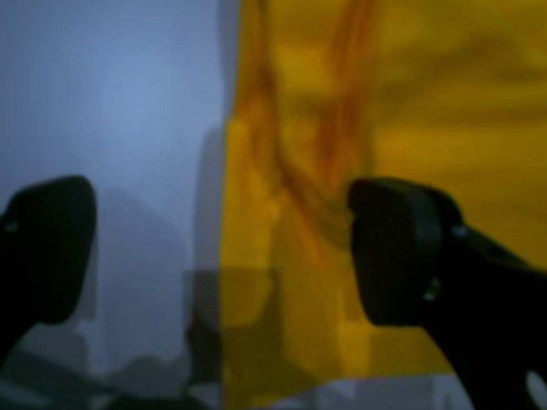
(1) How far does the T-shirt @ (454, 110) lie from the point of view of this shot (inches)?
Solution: 5.3 inches.
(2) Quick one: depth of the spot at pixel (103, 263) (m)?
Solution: The camera is 0.119 metres from the spot at pixel (103, 263).
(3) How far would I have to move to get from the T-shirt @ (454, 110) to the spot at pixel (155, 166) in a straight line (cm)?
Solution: ~10.8 centimetres
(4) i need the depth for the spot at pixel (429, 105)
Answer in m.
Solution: Its depth is about 0.131 metres.
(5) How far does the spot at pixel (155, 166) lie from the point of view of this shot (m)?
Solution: 0.123 metres.
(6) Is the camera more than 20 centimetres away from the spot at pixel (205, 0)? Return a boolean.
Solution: False
